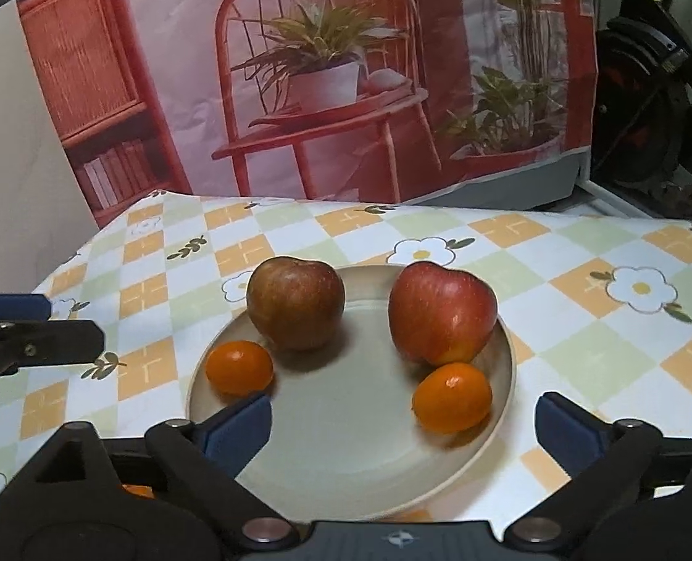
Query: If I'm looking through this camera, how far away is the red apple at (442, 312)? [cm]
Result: ~23.7 cm
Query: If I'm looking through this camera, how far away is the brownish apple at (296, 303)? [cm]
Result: ~27.6 cm
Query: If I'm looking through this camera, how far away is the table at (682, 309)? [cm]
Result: ~26.0 cm
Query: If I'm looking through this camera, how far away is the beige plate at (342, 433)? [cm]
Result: ~25.1 cm
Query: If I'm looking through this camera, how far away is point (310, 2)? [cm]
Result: ~74.4 cm
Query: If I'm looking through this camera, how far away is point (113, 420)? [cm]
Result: ~30.0 cm
